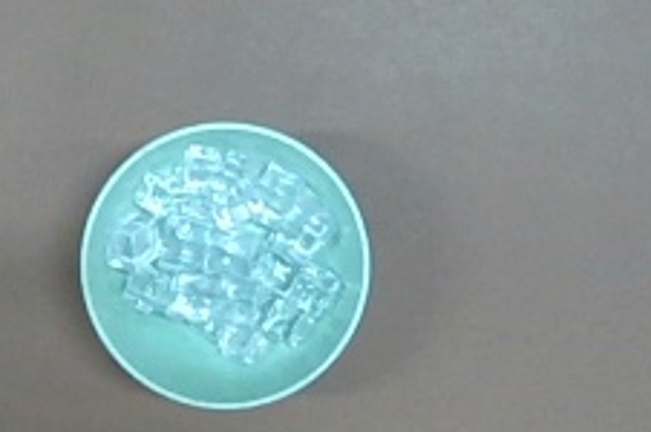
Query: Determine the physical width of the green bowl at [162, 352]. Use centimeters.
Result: 13.6 cm
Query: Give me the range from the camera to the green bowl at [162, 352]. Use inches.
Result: 21.6 in
